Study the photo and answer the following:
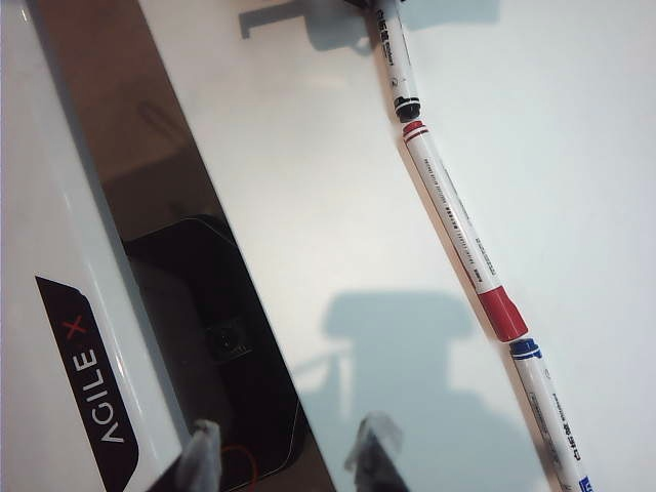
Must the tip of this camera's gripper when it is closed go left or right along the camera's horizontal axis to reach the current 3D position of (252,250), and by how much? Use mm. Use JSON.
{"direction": "left", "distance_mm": 43}

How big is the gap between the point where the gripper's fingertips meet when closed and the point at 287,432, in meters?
0.881

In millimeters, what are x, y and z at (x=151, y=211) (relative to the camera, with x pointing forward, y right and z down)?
(1156, -452, -81)

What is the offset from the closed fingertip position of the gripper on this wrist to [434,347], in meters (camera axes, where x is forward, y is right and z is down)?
(0.192, 0.071, 0.027)

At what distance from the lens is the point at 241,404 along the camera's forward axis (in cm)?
91.4

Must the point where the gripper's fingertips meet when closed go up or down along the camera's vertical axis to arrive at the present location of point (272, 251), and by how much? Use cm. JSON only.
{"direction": "up", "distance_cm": 3.3}

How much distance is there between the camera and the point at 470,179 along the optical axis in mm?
300

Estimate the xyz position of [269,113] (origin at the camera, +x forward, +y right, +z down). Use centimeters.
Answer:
(30.9, -4.3, -8.7)

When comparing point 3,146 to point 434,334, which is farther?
point 3,146

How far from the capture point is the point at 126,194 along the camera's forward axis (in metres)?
1.164

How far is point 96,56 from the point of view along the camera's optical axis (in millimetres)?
1210

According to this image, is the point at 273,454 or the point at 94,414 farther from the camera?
the point at 273,454

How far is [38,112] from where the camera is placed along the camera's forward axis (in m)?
0.318

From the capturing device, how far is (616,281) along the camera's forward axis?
290 millimetres

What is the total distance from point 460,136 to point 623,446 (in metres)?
0.213

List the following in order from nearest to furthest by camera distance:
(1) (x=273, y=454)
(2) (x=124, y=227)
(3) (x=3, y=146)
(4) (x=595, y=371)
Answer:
1. (4) (x=595, y=371)
2. (3) (x=3, y=146)
3. (1) (x=273, y=454)
4. (2) (x=124, y=227)

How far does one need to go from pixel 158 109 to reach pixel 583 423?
3.840ft

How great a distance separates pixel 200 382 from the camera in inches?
31.66

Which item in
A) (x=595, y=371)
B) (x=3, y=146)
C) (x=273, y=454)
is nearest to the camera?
(x=595, y=371)

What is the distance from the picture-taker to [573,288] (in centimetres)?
29.0

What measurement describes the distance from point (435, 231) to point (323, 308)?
8.6cm

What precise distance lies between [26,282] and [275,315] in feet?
0.529

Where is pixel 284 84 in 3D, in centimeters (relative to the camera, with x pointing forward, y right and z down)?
(31.1, -3.3, -10.7)

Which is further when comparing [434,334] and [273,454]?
[273,454]

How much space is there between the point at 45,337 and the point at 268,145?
0.185m

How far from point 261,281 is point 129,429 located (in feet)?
0.389

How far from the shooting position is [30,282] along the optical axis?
299 millimetres
